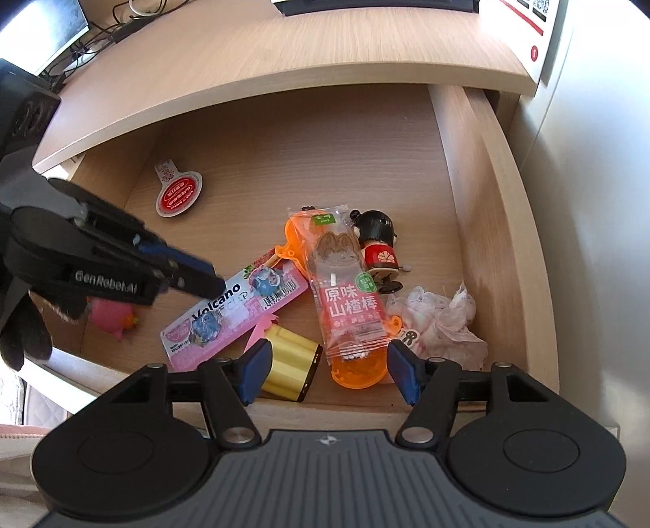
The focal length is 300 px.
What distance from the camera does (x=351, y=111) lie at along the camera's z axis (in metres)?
0.33

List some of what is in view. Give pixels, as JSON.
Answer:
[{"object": "orange snack pack", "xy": [349, 308]}]

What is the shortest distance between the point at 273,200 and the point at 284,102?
0.560 feet

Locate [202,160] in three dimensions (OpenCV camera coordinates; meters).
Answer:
(-0.158, -0.145, 0.327)

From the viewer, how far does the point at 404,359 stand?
10.2cm

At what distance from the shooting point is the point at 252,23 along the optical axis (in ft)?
0.77

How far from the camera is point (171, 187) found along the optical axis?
31.2 cm

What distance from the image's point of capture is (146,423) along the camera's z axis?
54 mm

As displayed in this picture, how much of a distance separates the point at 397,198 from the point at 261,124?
20.5cm

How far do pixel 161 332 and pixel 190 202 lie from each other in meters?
0.14

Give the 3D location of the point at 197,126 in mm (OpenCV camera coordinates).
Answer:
(-191, -217, 361)

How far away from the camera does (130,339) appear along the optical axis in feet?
0.86

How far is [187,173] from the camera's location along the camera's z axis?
0.32m

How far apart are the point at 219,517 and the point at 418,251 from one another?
0.783ft

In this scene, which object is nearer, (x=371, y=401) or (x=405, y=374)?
(x=405, y=374)

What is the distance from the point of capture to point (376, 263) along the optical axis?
0.714ft

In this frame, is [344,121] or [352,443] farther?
[344,121]

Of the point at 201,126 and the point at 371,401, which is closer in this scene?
the point at 371,401
